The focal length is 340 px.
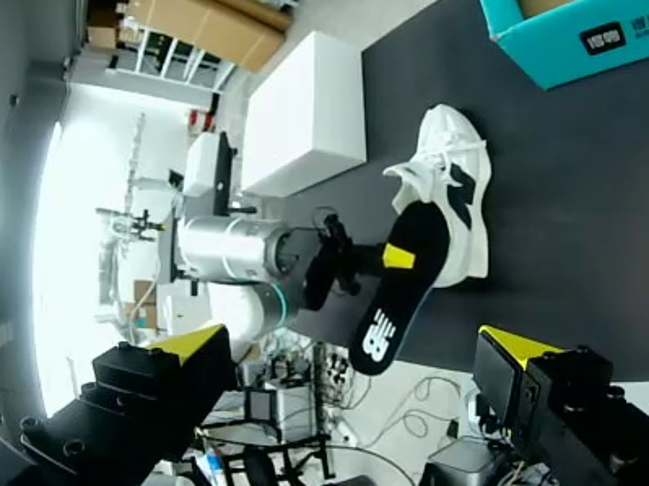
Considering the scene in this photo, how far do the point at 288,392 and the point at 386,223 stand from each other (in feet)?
5.354

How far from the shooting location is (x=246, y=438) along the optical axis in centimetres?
228.3

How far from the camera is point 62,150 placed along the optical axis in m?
3.641

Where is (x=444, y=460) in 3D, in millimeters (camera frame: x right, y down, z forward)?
(395, 778, 978)

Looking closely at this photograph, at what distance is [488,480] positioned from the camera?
2.856 ft

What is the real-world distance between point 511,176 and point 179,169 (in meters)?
4.920

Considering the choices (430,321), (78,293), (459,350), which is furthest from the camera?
(78,293)

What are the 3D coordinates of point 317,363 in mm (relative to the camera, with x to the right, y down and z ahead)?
(-52, 771, 2114)

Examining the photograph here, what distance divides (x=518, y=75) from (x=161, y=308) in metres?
4.312

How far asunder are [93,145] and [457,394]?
502.6cm

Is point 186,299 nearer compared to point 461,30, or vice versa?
point 461,30

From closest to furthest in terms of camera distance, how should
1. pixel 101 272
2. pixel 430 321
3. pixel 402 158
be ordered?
pixel 430 321, pixel 402 158, pixel 101 272

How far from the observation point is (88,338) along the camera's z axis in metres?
3.687

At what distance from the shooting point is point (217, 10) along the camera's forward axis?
2.701 metres

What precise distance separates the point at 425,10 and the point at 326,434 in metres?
2.266

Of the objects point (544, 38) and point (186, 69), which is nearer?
point (544, 38)

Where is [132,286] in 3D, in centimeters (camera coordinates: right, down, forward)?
(-244.9, 60.1, 388.8)

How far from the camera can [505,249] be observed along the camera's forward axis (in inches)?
17.68

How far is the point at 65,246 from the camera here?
3.642m

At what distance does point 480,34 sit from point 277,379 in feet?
7.103

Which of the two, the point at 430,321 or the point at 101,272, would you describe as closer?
the point at 430,321

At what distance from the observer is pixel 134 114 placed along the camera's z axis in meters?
4.262

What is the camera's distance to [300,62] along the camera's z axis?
2.343 ft
